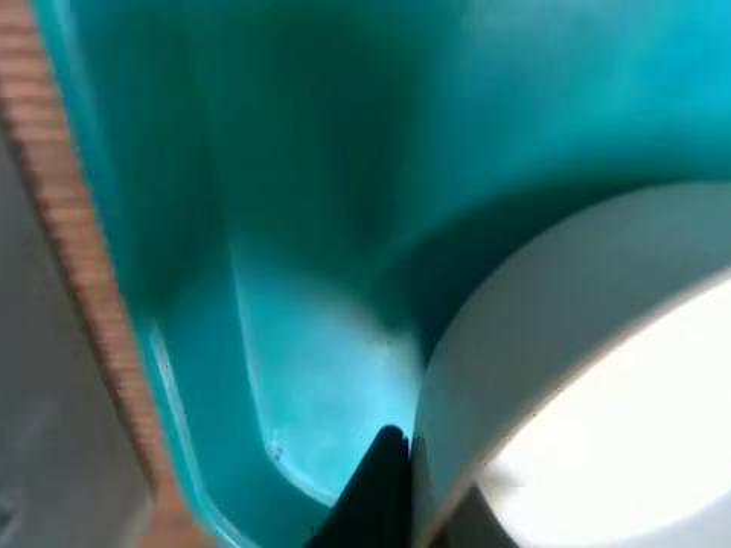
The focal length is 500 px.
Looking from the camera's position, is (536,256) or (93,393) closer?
(536,256)

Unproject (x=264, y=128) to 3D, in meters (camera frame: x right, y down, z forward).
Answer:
(-0.018, -0.027, 0.093)

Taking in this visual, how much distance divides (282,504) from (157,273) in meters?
0.07

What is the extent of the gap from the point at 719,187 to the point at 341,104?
0.07 m

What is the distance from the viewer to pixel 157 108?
8.8 centimetres

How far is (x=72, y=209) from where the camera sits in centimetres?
10.3

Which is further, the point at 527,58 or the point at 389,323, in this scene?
the point at 389,323

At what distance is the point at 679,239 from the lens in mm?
70

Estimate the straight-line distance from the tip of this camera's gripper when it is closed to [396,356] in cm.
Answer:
2.4

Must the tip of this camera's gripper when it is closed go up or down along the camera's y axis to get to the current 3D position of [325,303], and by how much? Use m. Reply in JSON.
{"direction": "up", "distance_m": 0.027}

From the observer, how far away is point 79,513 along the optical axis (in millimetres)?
112

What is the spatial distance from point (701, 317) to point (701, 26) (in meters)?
0.06

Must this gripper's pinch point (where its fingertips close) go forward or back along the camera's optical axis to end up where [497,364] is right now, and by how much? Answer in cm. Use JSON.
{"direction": "back", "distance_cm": 1.7}

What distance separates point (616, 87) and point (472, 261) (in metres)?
0.04

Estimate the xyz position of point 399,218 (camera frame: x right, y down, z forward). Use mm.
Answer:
(7, -11, 99)

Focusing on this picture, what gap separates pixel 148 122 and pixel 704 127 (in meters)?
0.10

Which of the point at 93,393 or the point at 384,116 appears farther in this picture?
the point at 93,393

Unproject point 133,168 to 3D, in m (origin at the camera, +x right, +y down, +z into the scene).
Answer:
(-0.039, -0.018, 0.088)

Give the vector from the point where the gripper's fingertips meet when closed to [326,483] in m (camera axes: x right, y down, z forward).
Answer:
(-0.018, 0.022, 0.039)

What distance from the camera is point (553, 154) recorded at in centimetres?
9.1

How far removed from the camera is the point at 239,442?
0.398 ft

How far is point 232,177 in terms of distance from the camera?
97 mm

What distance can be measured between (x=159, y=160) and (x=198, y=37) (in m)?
0.02

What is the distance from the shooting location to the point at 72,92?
0.08 metres

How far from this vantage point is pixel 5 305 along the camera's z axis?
0.10 m
